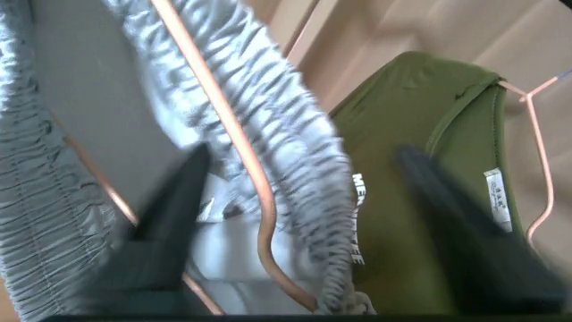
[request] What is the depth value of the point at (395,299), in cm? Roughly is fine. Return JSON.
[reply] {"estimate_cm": 33}
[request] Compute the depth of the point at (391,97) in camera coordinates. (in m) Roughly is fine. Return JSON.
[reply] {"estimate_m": 0.43}
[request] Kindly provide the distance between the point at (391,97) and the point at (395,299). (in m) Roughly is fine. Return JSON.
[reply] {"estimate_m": 0.27}
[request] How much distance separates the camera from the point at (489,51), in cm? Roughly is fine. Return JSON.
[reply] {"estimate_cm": 43}
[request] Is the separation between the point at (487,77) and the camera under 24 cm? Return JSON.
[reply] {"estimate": false}
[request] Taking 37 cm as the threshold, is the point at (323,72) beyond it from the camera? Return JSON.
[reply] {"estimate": true}
